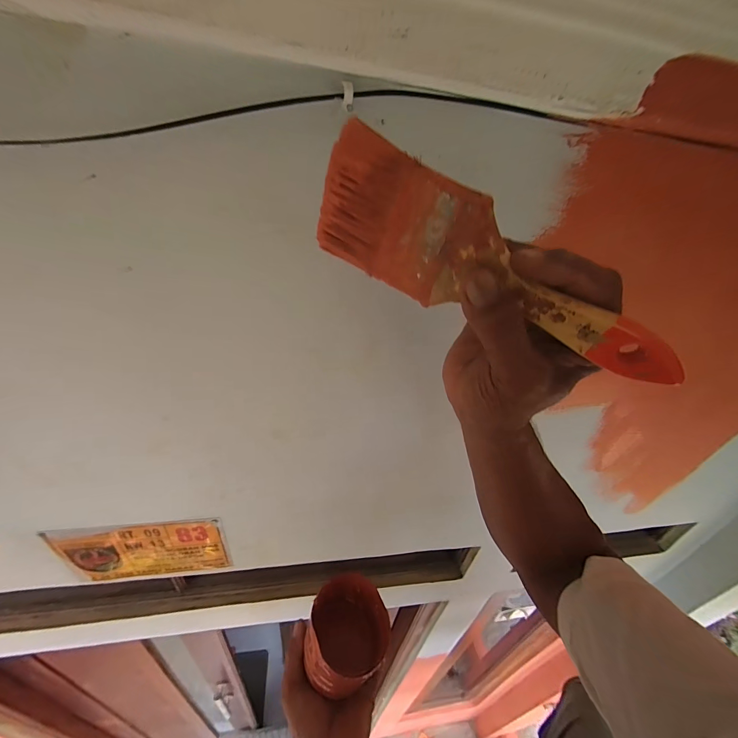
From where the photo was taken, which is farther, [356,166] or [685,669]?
[685,669]

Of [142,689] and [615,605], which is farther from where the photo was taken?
[142,689]

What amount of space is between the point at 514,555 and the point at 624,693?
0.375 feet

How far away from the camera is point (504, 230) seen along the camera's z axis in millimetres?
322

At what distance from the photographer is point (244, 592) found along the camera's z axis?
0.71 m

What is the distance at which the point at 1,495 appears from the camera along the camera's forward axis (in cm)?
41.7

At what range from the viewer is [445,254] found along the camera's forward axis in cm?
16.6

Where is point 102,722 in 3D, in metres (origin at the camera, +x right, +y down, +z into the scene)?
(-1.092, 1.451, 1.308)

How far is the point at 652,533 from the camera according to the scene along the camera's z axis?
89.3 centimetres

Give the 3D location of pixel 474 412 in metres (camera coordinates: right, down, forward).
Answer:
(0.074, 0.030, 0.222)

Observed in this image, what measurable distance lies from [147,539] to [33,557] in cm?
16.2

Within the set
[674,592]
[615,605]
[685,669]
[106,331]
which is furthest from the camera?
[674,592]

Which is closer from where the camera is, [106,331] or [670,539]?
[106,331]

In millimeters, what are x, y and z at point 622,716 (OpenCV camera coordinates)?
(183, 251, 230)

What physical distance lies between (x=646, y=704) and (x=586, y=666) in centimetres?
4.5

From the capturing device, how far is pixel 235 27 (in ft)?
0.59

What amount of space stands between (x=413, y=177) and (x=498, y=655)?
2.55 meters

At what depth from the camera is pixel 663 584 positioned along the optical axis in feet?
3.07

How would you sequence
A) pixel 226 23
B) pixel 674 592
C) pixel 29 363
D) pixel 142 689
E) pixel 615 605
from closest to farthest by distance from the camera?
pixel 226 23
pixel 615 605
pixel 29 363
pixel 674 592
pixel 142 689

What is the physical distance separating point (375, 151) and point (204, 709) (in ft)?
7.93

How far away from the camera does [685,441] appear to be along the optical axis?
0.87m

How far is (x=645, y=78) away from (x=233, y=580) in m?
0.95

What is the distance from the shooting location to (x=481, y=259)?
0.16 meters
